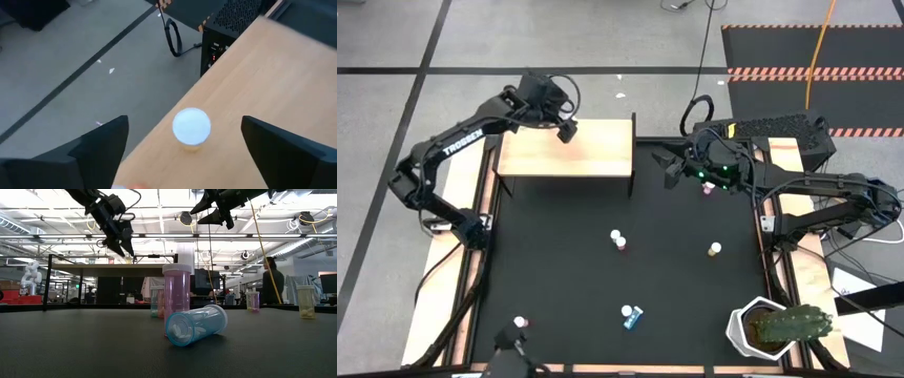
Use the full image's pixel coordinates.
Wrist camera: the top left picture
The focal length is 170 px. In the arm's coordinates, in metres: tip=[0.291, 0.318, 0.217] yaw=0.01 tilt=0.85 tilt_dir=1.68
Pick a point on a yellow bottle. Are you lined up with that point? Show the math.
Yellow bottle: pixel (191, 127)
Going straight down, the gripper lands at: (186, 128)
Error right in the image ≈ 0.004 m
Error up in the image ≈ 0.000 m
Image right, in the arm's axes = (cos(yaw), sin(yaw)) = (cos(0.01), sin(0.01)) = (1.000, 0.010)
Image up, in the arm's axes = (-sin(yaw), cos(yaw)) = (-0.010, 1.000)
Move = error right * image right + error up * image up = 0.004 * (1.000, 0.010) + 0.000 * (-0.010, 1.000) = (0.004, 0.000) m
New position = tip + move = (0.291, 0.318) + (0.004, 0.000) = (0.295, 0.318) m
Distance to move = sqrt(0.004^2 + 0.000^2) = 0.004 m
Lined up (within 0.02 m)? 0.004 < 0.02, so yes
